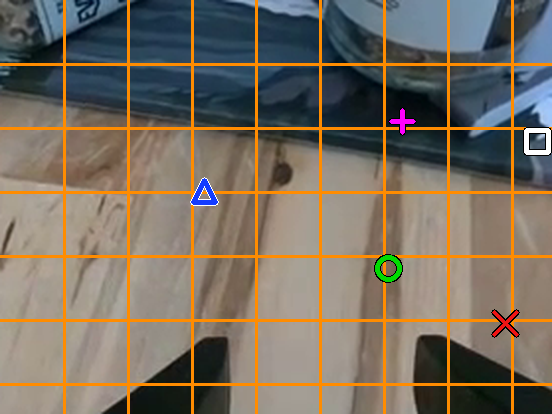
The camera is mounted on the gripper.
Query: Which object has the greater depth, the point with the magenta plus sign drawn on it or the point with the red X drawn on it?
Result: The point with the magenta plus sign drawn on it is the more distant one.
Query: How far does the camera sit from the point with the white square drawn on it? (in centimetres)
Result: 17.2 centimeters, roughly.
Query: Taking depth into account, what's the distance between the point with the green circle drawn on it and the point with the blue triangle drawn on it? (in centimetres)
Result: My estimate is 5.2 centimeters.
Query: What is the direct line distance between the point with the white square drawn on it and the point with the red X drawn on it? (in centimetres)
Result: roughly 5.3 centimeters
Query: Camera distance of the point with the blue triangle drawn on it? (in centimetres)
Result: I'd estimate 17.1 centimeters.
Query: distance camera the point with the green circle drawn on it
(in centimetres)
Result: 15.6 centimeters.
